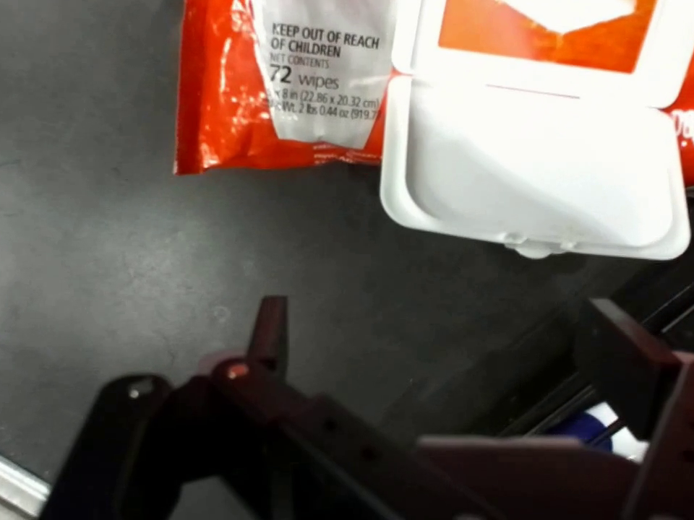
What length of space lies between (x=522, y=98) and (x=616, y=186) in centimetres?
4.7

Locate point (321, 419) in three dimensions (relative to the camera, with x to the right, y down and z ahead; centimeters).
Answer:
(-0.5, 2.8, 9.3)

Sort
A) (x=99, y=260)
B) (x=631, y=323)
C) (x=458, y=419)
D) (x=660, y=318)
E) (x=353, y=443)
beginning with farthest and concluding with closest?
1. (x=458, y=419)
2. (x=99, y=260)
3. (x=660, y=318)
4. (x=631, y=323)
5. (x=353, y=443)

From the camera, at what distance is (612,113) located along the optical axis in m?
0.202

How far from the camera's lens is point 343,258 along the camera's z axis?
0.861 ft

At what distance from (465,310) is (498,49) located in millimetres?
127

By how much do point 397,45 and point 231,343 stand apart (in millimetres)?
164

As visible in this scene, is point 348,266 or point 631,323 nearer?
point 631,323

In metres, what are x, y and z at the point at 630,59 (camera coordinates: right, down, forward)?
(0.106, -0.075, 0.200)

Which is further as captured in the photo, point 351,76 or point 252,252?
point 252,252

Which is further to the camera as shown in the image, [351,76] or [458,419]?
[458,419]

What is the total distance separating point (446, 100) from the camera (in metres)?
0.198

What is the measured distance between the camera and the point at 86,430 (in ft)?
0.313

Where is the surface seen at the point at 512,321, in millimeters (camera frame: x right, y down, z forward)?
(85, 32, 272)

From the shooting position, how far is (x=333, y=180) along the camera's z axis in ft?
0.829

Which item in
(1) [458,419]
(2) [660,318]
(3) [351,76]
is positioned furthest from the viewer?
(1) [458,419]

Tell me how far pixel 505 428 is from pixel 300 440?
0.201 metres

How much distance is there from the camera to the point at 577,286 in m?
0.268

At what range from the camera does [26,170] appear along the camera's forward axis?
24.9cm

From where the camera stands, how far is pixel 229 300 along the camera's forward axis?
26.7 cm

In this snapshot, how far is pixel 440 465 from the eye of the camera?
0.087m

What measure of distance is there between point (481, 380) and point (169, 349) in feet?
0.539

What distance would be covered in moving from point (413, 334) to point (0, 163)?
216 millimetres
